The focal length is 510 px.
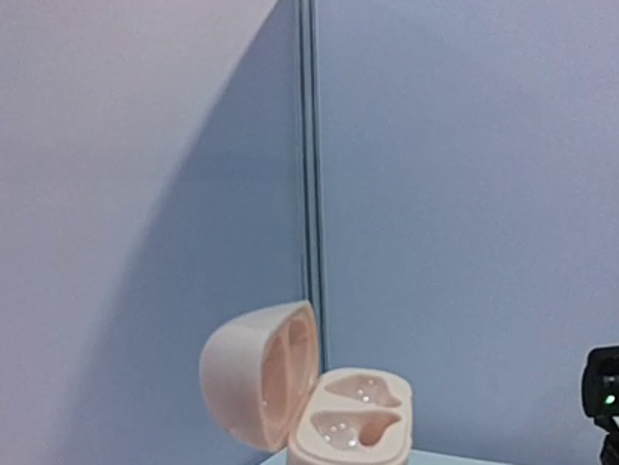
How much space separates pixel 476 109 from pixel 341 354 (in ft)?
1.69

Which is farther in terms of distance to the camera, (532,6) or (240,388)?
(532,6)

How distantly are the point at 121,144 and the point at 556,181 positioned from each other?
25.04 inches

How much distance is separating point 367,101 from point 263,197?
0.26m

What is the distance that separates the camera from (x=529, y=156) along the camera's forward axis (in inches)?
30.15

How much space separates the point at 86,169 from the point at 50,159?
5.2cm

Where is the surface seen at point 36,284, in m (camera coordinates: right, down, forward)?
(-0.299, 0.052, 0.509)

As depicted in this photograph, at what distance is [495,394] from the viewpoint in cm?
81.2

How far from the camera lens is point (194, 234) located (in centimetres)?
72.6

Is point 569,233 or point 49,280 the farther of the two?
point 569,233

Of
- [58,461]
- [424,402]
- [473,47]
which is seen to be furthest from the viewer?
[424,402]

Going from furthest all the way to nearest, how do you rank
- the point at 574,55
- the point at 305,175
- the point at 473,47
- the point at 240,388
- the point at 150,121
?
the point at 305,175 → the point at 473,47 → the point at 574,55 → the point at 150,121 → the point at 240,388

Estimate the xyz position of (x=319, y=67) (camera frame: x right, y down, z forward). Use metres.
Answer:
(0.017, -0.319, 0.961)

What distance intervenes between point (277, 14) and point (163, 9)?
289 millimetres

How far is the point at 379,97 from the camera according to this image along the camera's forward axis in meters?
0.90

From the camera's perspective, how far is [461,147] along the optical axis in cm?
82.5

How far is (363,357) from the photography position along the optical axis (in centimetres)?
94.8

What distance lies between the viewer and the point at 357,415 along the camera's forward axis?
0.09 metres

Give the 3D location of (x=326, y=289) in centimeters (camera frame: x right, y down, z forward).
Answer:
(3.3, 10.8, 98.2)

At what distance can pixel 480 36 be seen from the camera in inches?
31.19

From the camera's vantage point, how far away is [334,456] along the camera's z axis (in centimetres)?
7.7

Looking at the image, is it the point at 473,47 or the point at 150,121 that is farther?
the point at 473,47

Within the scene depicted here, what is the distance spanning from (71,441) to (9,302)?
7.19 inches
